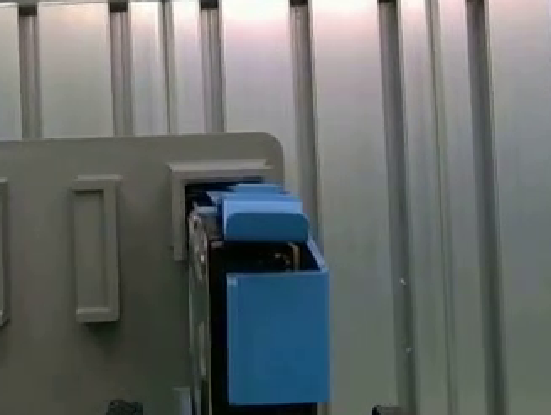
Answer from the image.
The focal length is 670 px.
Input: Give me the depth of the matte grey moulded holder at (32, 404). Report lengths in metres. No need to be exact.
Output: Around 0.28 meters.
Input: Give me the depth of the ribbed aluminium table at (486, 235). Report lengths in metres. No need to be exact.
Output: Around 0.31 meters.
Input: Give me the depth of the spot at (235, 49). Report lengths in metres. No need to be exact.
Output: Around 0.29 meters.
